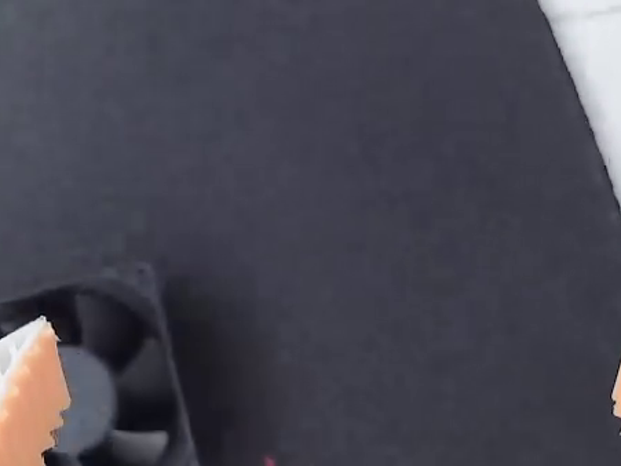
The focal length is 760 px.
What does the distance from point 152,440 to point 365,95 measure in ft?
0.58

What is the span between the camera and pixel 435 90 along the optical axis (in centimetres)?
34.0

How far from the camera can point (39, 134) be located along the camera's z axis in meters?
0.34

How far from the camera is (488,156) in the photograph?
1.081 ft

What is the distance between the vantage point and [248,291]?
0.31 metres

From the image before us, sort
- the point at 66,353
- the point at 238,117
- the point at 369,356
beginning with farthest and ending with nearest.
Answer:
1. the point at 238,117
2. the point at 369,356
3. the point at 66,353

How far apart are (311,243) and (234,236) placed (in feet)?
0.11

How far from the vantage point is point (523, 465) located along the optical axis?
29.2 centimetres

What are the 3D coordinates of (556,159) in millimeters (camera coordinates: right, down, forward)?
(112, -33, 329)

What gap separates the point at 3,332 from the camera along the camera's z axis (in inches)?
11.02

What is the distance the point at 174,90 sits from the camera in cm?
34.2

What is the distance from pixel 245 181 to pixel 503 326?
12.6 cm

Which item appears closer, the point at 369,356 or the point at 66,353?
the point at 66,353

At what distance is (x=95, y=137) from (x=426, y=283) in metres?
0.16

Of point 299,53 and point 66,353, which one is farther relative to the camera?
point 299,53

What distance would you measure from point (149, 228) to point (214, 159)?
42 mm

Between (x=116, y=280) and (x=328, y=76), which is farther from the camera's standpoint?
(x=328, y=76)

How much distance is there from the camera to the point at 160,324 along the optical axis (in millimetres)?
286

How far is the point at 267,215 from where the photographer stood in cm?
32.3

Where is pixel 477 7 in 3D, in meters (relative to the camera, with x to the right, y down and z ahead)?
(0.082, -0.112, 0.355)

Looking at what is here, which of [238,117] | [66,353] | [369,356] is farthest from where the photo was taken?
[238,117]

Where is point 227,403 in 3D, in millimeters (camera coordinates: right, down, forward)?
(-34, 69, 299)

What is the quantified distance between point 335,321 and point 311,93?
0.344ft
